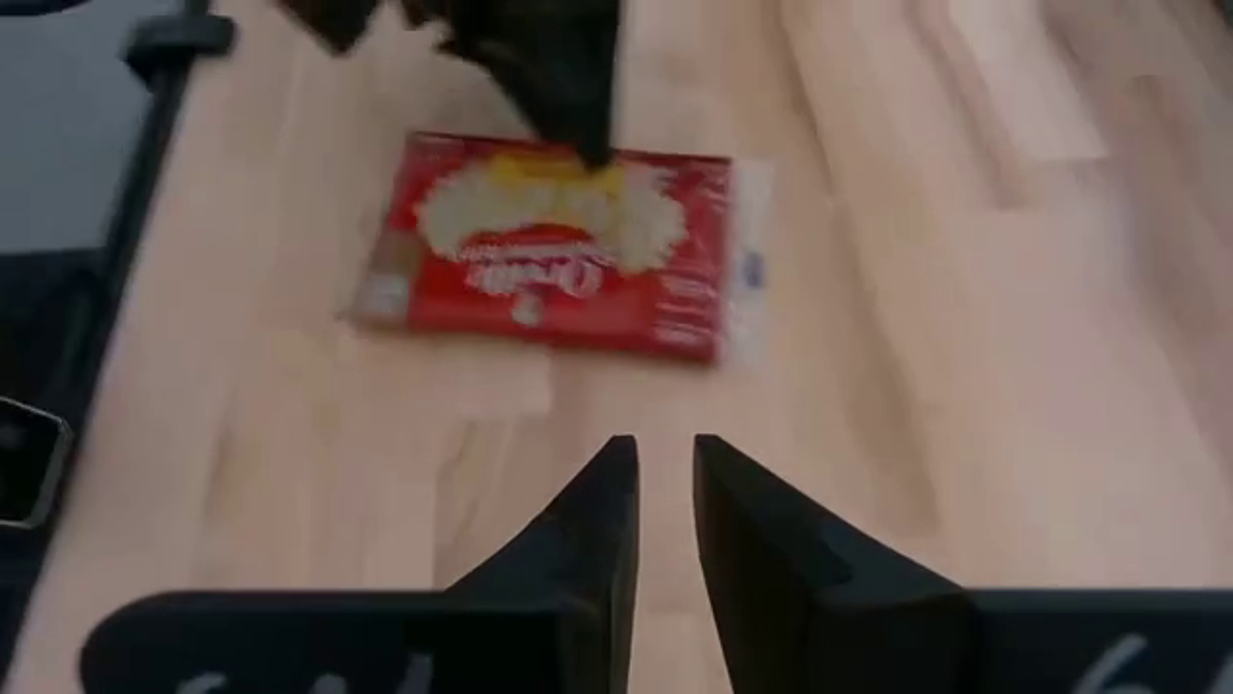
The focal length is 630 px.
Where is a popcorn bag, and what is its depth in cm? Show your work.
Location: (542, 251)
Edges: (385, 225), (760, 265)
Span in pixels = √((760 − 385)² + (265 − 225)²) = 377 px
Real span ≈ 17.1 cm
Depth = focal length × real span ÷ span in pixels = 630 × 17.1 ÷ 377 = 28.6 cm
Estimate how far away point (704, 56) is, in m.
0.332
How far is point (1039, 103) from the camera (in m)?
0.310
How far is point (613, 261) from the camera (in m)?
0.272
